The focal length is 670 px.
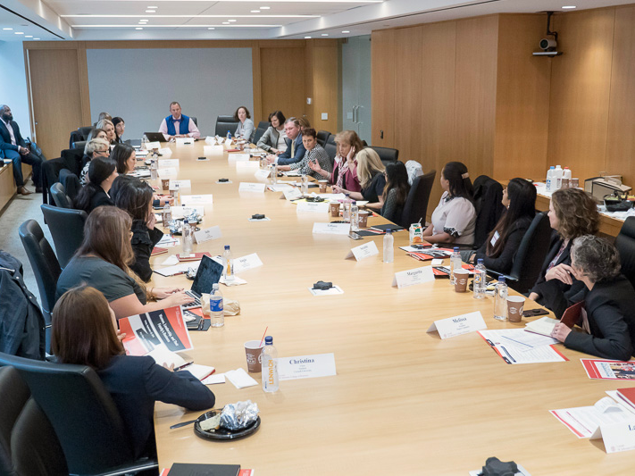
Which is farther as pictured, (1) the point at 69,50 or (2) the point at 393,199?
(1) the point at 69,50

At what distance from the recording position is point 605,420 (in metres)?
2.27

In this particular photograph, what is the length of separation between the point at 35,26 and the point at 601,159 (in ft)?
25.9

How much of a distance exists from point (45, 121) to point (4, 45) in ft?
5.80

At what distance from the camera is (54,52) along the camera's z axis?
48.6 feet

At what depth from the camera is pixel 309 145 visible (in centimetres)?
821

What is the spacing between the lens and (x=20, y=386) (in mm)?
2145

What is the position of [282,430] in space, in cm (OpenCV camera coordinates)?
(-12, 65, 226)

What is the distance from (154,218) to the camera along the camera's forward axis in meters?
4.56

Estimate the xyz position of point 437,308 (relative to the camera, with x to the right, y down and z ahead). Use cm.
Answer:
(61, 36, 344)

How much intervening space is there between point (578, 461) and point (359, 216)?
3.47m

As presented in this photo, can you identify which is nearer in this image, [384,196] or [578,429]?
[578,429]

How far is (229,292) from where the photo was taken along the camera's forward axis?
12.2 feet

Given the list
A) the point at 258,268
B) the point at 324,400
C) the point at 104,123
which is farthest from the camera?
the point at 104,123

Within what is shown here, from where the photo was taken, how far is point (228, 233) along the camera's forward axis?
5.15 meters

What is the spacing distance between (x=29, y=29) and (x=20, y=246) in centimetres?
429

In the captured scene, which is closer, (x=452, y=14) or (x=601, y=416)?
(x=601, y=416)

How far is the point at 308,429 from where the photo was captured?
2270 mm

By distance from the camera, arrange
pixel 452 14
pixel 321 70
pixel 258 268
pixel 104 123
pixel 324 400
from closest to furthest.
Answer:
pixel 324 400
pixel 258 268
pixel 452 14
pixel 104 123
pixel 321 70

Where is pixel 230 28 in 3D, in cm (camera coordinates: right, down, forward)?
(-185, -449, 1435)

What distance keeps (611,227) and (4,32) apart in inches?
398

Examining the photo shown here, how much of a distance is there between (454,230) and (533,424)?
2932mm

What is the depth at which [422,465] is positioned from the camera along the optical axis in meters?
2.04
